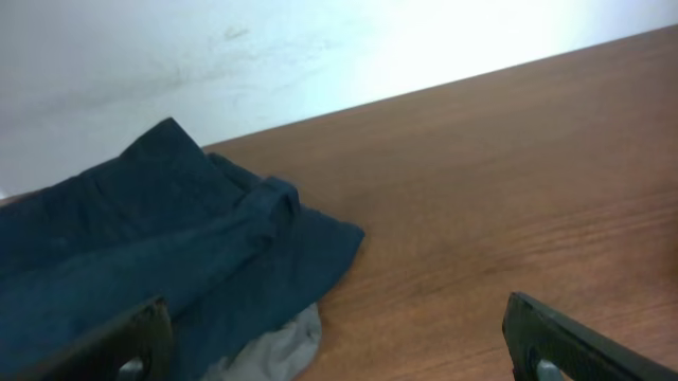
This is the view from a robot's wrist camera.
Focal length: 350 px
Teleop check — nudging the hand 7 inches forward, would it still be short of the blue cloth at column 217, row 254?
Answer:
no
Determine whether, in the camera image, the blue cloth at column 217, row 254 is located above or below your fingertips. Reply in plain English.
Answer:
The blue cloth at column 217, row 254 appears above the fingertips in the camera image.
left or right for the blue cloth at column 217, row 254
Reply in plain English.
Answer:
Pretty sure it's left.
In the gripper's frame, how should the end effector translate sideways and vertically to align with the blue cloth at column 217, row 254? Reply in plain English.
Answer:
The gripper should go 3.4 inches to the left and 2.9 inches down.
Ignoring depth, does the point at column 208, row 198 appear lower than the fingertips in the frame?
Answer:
No.
